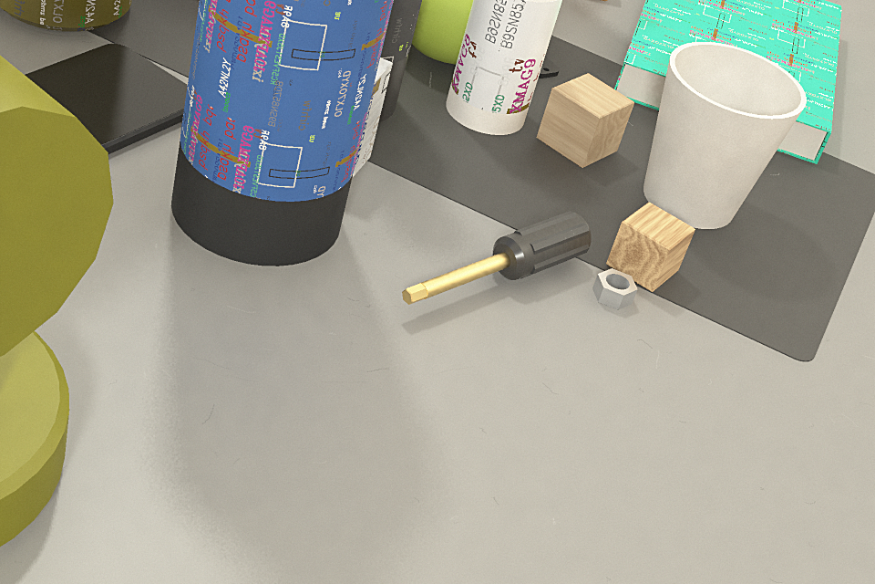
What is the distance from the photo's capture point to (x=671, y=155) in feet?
2.668

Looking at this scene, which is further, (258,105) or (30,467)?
(258,105)

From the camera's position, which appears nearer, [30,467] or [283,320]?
[30,467]

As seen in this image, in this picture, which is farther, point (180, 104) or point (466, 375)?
point (180, 104)

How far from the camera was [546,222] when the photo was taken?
75.9cm

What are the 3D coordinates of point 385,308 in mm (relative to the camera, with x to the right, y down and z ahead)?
(-26, 8, 714)

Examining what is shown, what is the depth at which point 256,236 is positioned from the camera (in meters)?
0.706

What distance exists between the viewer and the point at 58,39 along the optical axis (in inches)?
32.97

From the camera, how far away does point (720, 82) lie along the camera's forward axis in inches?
33.27

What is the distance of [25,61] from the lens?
0.812 metres

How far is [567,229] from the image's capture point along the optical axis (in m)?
0.761

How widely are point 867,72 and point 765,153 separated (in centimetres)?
29.5

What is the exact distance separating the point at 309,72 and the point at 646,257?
0.219 metres

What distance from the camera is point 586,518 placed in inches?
24.90

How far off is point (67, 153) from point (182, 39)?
1.362ft

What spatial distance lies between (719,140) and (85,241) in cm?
40.5

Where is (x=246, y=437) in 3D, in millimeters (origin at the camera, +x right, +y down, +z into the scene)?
(-82, 63, 624)
